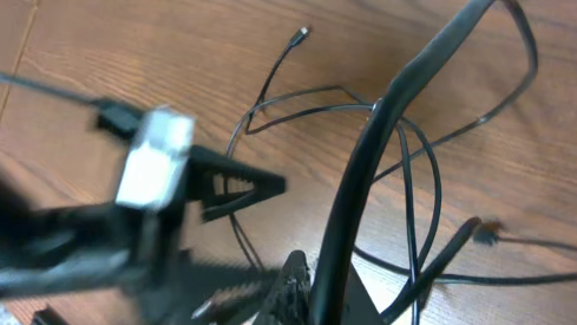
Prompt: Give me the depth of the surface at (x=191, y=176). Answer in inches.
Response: 12 in from the camera.

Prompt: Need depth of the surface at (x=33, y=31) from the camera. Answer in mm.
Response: It's roughly 848 mm from the lens.

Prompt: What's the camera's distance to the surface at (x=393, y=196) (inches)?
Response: It's roughly 17 in from the lens.

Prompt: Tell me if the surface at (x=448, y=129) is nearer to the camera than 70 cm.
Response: Yes.

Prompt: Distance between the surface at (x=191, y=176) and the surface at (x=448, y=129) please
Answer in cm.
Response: Estimated: 27 cm.

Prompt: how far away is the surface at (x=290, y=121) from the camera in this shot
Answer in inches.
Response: It's about 20 in away.

